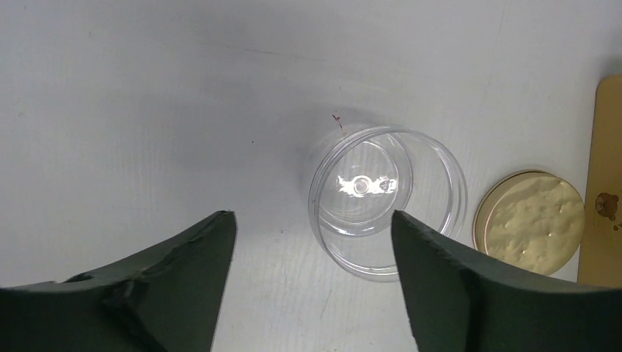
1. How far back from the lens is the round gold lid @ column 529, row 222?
approximately 23 cm
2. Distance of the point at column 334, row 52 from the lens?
approximately 20 cm
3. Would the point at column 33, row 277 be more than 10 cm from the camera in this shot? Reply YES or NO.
YES
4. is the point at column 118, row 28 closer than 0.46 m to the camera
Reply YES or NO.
YES
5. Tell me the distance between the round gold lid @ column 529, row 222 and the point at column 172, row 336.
approximately 24 cm
